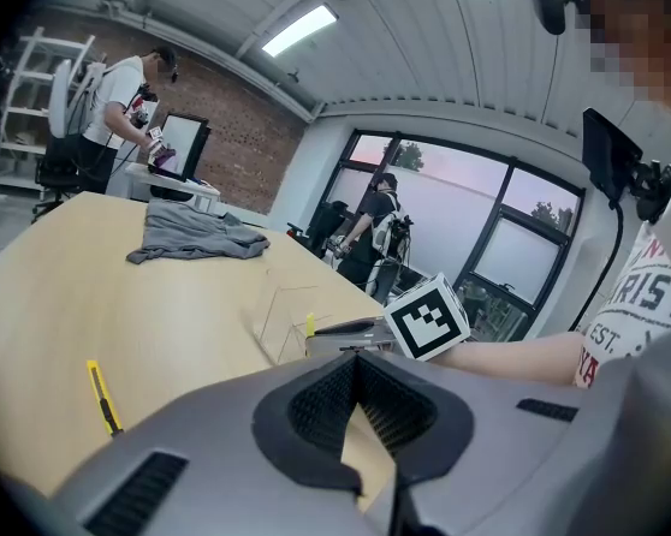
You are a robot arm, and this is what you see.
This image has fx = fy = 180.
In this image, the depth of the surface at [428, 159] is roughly 212.5 cm.
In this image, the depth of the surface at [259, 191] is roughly 347.8 cm.
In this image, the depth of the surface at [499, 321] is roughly 152.8 cm.
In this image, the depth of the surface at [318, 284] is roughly 61.9 cm.
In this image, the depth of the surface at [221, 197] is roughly 306.5 cm.
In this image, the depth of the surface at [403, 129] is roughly 224.3 cm.
